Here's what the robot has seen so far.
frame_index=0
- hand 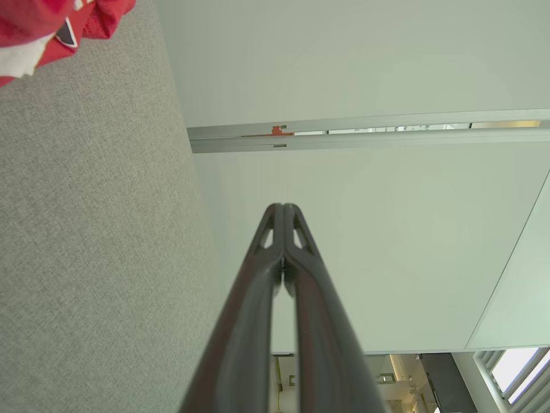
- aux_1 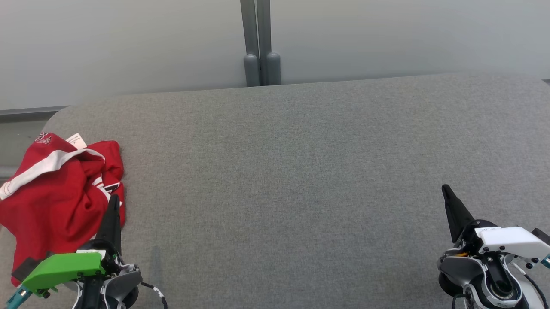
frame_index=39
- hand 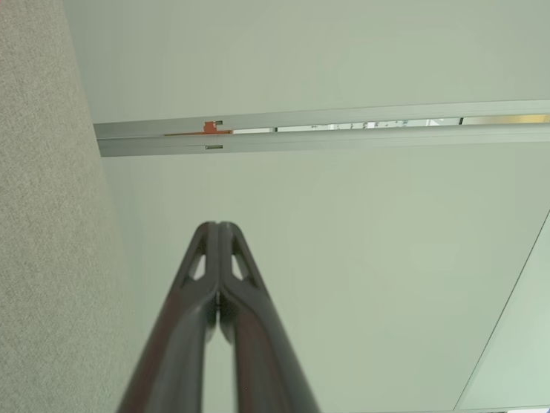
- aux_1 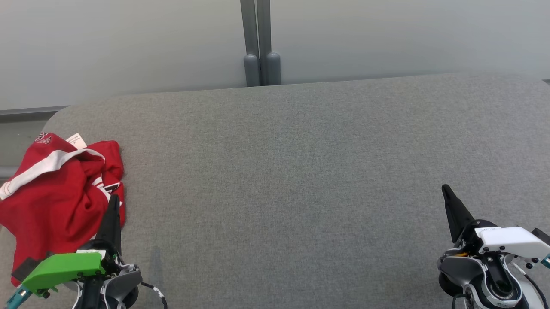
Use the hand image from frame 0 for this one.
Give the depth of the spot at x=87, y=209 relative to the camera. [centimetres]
19.4

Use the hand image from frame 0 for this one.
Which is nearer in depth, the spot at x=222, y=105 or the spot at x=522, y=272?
spot at x=222, y=105

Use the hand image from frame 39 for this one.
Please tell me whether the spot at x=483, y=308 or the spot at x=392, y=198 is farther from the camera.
spot at x=483, y=308

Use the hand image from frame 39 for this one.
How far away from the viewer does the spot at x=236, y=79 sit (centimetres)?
66.5

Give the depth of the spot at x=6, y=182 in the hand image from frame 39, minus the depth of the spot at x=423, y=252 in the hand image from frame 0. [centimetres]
-68.4

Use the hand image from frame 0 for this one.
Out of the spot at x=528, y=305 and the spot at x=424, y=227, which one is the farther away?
spot at x=528, y=305

